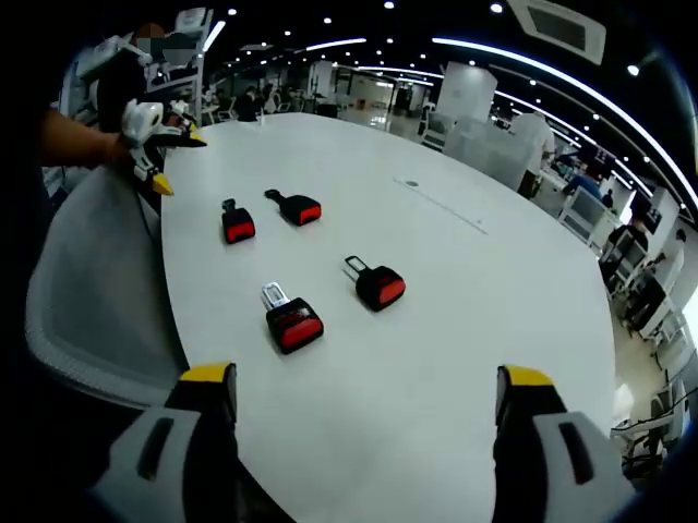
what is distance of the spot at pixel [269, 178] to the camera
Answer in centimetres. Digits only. 50.2
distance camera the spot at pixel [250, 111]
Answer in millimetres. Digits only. 1199
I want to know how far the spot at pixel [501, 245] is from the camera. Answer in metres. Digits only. 0.440
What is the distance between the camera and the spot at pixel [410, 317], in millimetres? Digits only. 271
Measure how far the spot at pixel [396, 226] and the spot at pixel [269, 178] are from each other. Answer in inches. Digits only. 12.8
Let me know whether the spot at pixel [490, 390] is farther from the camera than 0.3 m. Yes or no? no
